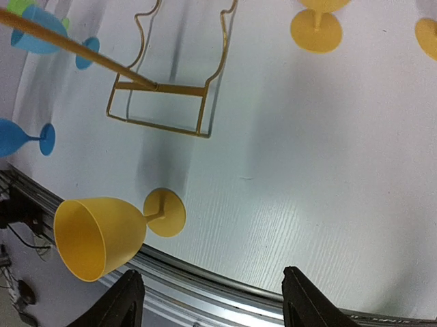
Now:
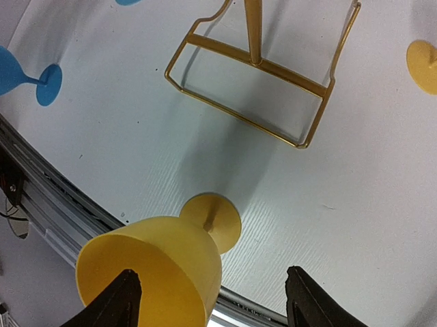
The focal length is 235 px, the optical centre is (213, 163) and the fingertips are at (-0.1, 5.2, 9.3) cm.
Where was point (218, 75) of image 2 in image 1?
[144, 103]
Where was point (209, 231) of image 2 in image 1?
[162, 217]
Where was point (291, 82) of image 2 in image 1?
[179, 93]
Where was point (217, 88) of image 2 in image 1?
[147, 113]
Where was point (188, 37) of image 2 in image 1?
[116, 85]
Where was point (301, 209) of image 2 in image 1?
[224, 184]
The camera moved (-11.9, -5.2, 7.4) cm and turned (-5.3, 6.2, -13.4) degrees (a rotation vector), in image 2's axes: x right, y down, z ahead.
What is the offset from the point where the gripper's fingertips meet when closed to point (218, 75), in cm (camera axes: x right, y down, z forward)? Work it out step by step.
In image 1: (144, 103)
Lens distortion: small
Without the rotation = (144, 103) rotated by (5.3, -6.2, 13.4) degrees = (133, 58)
Shift in x = 133 - 218 = -85 px
Pixels from centre = 133 - 213 = -80 px
Depth = (focal length × move right - pixels from centre × move ahead) / shift = (235 × (-11.9) - (-80) × 7.4) / (-85) = (-2796.5 - (-592)) / (-85) = -2204.5 / (-85) = 25.9 cm
Right of the camera ≈ 0.5 cm
Down from the camera ≈ -10.3 cm
Offset = (right, down, depth) - fingertips = (0.5, -10.3, 25.9) - (-0.1, 5.2, 9.3) = (0.6, -15.5, 16.6) cm
Would closing now pinch that exact spot? no
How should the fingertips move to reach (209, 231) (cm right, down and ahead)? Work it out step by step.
In image 1: (162, 217)
Lens distortion: small
Without the rotation = (162, 217) rotated by (5.3, -6.2, 13.4) degrees = (127, 180)
Shift in x = 127 - 209 = -82 px
Pixels from centre = 127 - 213 = -86 px
Depth = (focal length × move right - pixels from centre × move ahead) / shift = (235 × (-11.9) - (-86) × 7.4) / (-82) = (-2796.5 - (-636.4)) / (-82) = -2160.1 / (-82) = 26.3 cm
Right of the camera ≈ -0.5 cm
Down from the camera ≈ 7.8 cm
Offset = (right, down, depth) - fingertips = (-0.5, 7.8, 26.3) - (-0.1, 5.2, 9.3) = (-0.4, 2.6, 17.0) cm
Would closing now pinch that exact spot? no
